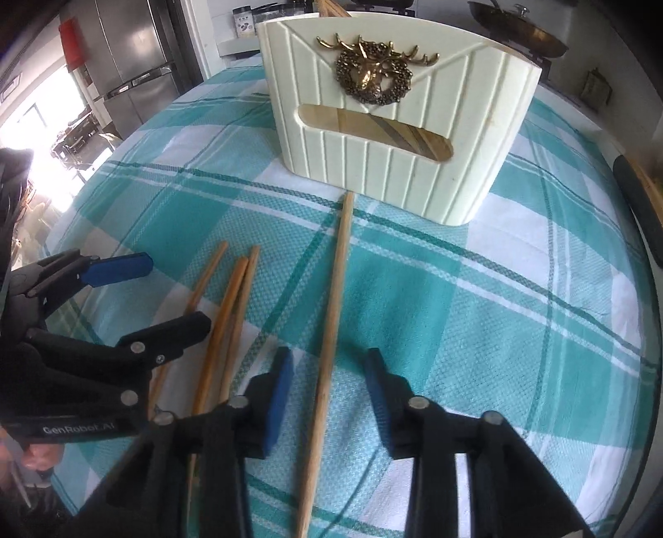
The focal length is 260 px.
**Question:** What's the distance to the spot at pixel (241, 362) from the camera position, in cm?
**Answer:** The spot at pixel (241, 362) sits about 12.9 cm away.

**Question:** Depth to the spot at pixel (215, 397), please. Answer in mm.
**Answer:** About 120 mm.

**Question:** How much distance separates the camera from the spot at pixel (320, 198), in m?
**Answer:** About 0.175 m.

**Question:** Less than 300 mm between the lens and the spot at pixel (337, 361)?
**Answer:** yes

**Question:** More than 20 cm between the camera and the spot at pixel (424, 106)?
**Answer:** no

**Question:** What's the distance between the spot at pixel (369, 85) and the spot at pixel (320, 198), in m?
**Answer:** 0.091 m

